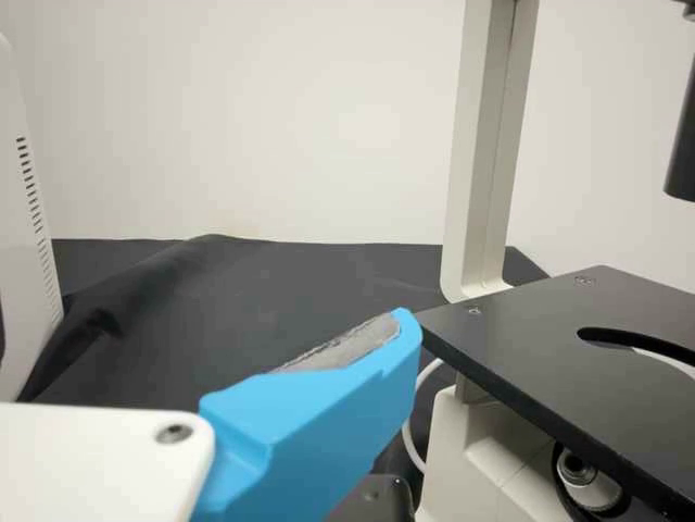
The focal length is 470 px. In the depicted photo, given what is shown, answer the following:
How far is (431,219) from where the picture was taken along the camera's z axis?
1.08 meters

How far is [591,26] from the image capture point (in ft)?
2.88

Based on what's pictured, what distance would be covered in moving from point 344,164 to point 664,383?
2.927 ft

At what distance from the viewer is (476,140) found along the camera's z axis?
0.30 meters

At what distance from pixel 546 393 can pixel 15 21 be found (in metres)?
1.24

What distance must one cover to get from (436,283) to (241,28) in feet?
2.12

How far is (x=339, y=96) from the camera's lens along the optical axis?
1002 millimetres

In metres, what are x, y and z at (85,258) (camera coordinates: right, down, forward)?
(-0.556, -0.003, 1.010)

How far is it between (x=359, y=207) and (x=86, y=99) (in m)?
0.64

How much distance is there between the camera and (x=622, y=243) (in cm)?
100.2

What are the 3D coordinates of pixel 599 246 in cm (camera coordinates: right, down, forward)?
(53.3, -2.9, 101.1)

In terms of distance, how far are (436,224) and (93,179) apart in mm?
795

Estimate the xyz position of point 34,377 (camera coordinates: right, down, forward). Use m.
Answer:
(-0.330, 0.124, 0.502)

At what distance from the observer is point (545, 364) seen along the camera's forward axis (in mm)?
226

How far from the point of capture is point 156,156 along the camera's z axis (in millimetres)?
1073

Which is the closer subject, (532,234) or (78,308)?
(78,308)

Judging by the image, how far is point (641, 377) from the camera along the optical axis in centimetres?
21.6

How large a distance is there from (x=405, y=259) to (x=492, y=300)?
693 millimetres

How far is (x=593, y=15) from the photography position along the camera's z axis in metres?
0.87

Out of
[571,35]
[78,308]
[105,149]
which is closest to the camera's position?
[78,308]

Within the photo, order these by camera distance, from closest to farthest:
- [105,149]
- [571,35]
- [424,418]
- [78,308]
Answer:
[424,418] < [78,308] < [571,35] < [105,149]

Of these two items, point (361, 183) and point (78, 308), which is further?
point (361, 183)
